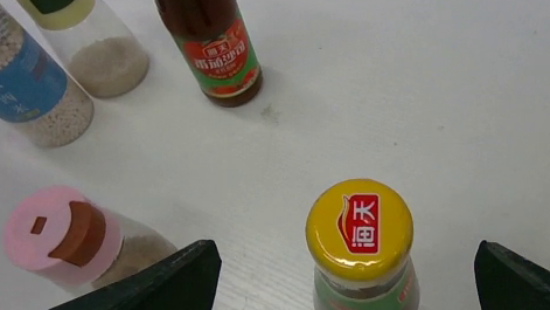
The direct distance between the bottle at <196, 1> and the yellow cap at <360, 222> works out to 22.1 cm.
The physical width of the yellow cap at <360, 222> comes out to 3.2 cm.
Of the yellow cap at <360, 222> and the bottle at <196, 1>, the one nearer the lens is the yellow cap.
